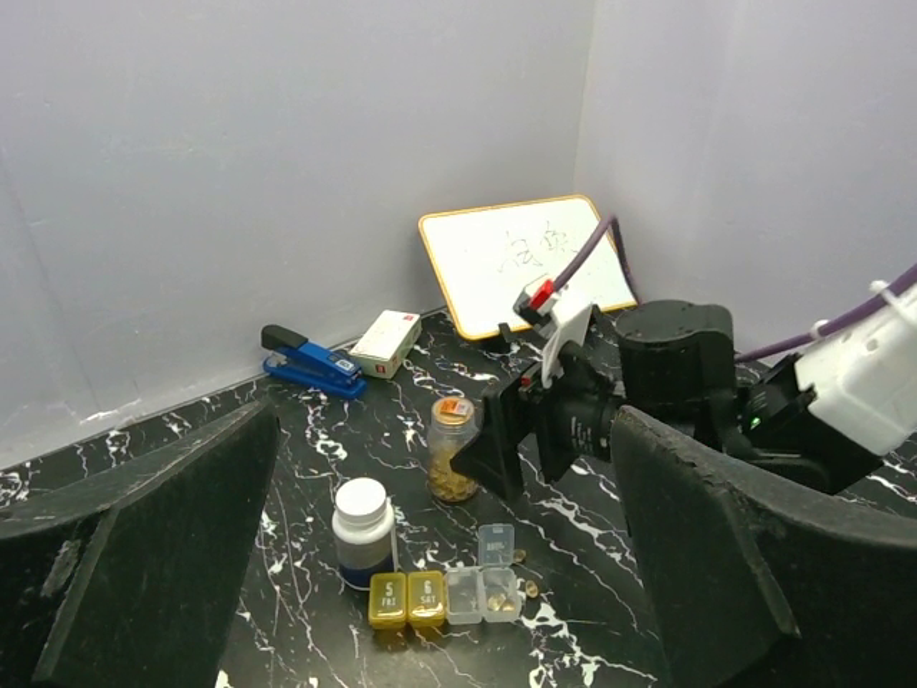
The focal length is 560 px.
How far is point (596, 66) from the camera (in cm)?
87.1
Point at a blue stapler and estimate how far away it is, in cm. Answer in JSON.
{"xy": [301, 361], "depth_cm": 70.3}
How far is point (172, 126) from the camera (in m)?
0.590
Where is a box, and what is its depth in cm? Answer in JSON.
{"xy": [380, 351], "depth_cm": 71.1}
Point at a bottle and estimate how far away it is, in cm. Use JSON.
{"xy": [364, 515], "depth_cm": 42.2}
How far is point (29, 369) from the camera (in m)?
0.594
